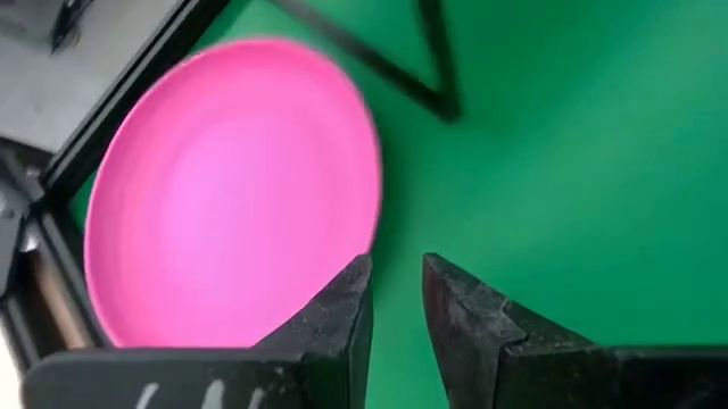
[request] how far ahead along the gripper direction is the salmon pink plate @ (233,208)
(in m) Answer in JSON.
[reply] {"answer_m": 0.125}
[request] Where's the salmon pink plate relative to the claw, left or right? Answer in JSON.
[reply] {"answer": "left"}
